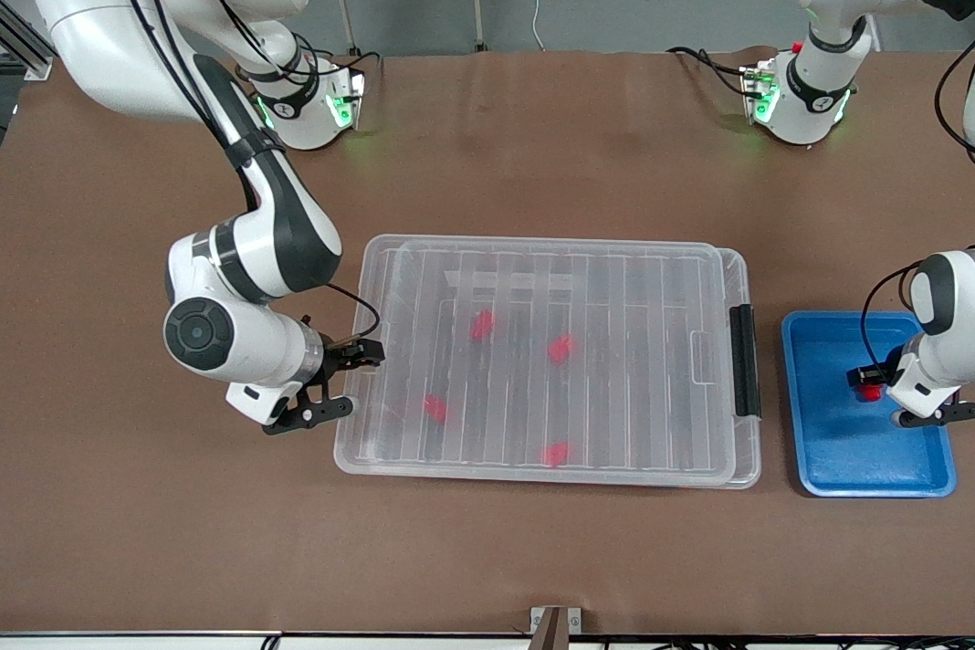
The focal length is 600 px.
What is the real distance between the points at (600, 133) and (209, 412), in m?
0.948
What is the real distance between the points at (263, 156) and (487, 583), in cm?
73.0
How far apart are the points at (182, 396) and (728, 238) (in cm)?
109.0
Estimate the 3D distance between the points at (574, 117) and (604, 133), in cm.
7.9
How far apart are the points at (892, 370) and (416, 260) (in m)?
0.776
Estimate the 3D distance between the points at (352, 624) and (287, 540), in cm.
18.0
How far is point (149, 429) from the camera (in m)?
1.090
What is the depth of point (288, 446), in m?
1.080
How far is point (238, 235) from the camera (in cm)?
61.4
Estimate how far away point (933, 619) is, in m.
0.958
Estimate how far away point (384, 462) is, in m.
0.873
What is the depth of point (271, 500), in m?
1.046
